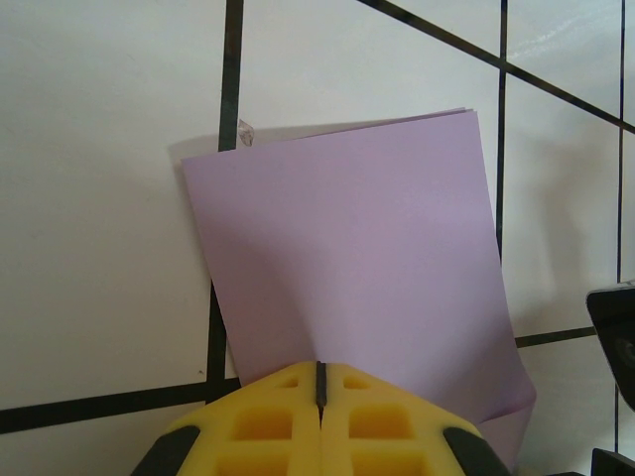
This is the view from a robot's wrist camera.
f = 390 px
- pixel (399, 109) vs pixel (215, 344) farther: pixel (399, 109)
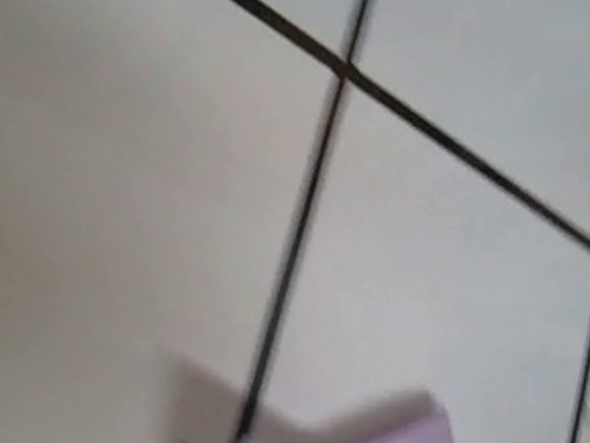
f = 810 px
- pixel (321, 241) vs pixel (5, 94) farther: pixel (321, 241)
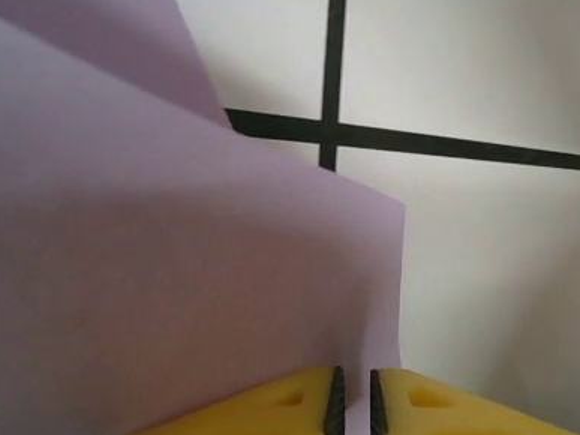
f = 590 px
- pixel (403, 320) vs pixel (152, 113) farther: pixel (403, 320)
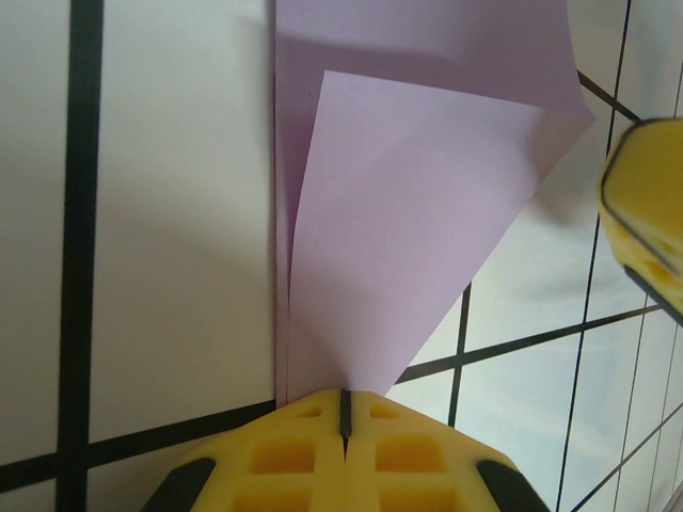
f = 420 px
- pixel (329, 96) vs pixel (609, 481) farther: pixel (609, 481)
